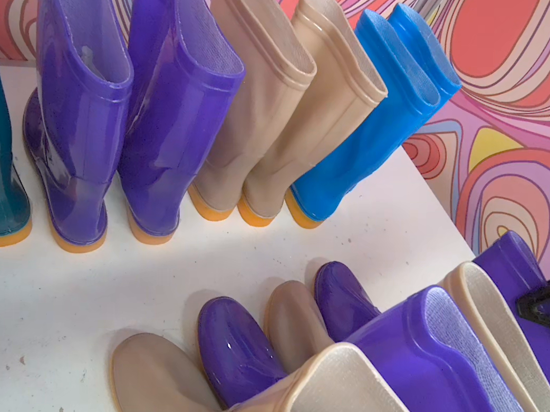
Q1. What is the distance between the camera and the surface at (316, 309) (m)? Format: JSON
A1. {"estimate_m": 0.466}

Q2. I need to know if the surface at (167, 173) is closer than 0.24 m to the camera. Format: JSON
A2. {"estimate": false}

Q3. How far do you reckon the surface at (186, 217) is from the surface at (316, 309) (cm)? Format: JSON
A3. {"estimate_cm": 22.1}

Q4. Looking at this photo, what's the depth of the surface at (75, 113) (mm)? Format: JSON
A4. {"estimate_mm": 255}

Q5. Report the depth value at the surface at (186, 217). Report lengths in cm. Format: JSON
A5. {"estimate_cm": 51.4}

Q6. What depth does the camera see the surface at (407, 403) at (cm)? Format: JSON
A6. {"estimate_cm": 23.4}

